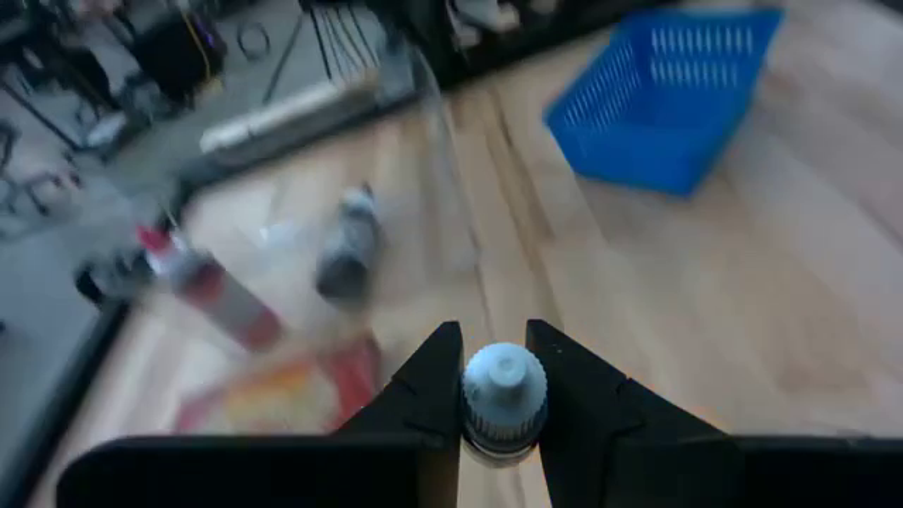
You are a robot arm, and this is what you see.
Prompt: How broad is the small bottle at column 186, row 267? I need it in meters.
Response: Probably around 0.032 m.

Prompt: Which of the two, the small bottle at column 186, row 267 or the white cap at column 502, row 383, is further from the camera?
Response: It's the small bottle.

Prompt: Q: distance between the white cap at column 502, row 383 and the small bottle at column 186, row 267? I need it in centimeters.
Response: Looks like 29.0 cm.

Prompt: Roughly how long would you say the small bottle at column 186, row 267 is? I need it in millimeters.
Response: Roughly 118 mm at its longest.

